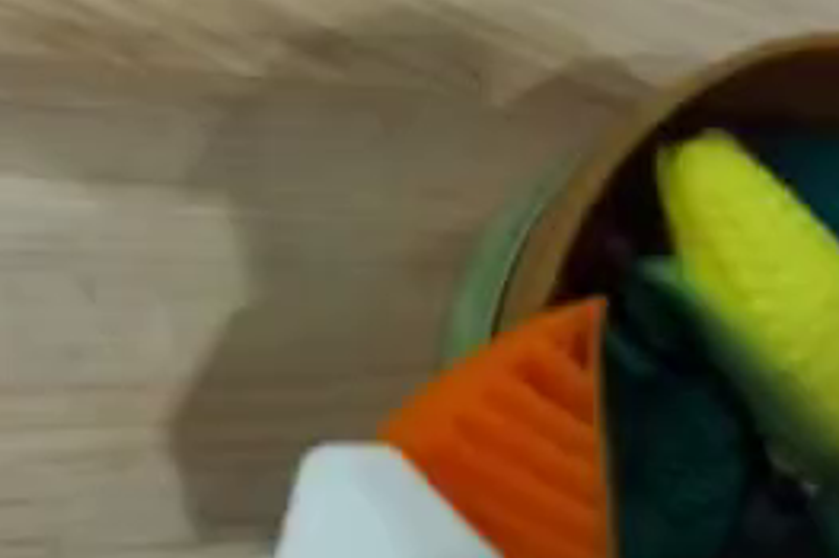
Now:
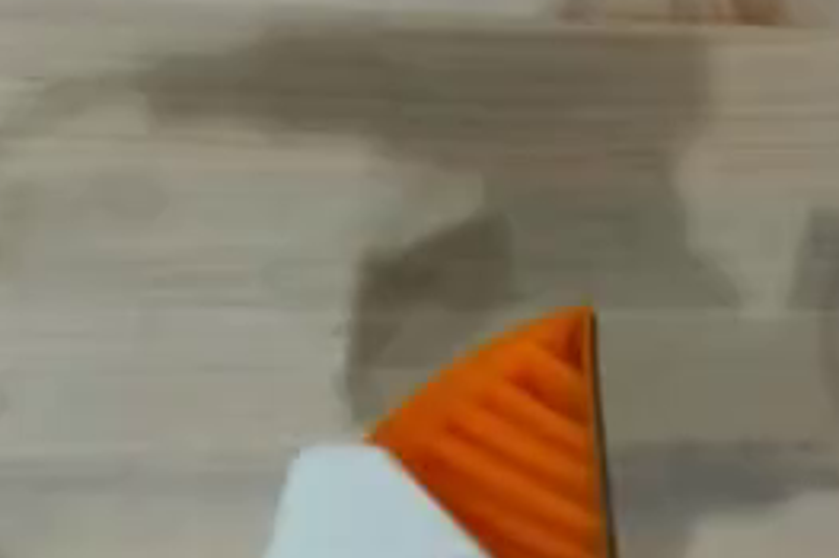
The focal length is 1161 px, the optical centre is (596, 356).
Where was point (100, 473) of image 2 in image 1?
out of view
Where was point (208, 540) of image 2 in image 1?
out of view
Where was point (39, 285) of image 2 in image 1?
out of view
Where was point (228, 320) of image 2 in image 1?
out of view
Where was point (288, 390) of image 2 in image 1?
out of view
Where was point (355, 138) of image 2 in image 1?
out of view
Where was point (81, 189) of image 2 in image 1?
out of view
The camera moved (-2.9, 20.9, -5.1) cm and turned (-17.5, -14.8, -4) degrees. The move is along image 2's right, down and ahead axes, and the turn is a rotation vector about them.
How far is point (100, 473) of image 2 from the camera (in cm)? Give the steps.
Same point in image 1: out of view, so can't triangulate
Estimated depth ~ 39.0 cm
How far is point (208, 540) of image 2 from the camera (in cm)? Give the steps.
Same point in image 1: out of view, so can't triangulate
Estimated depth ~ 40.0 cm
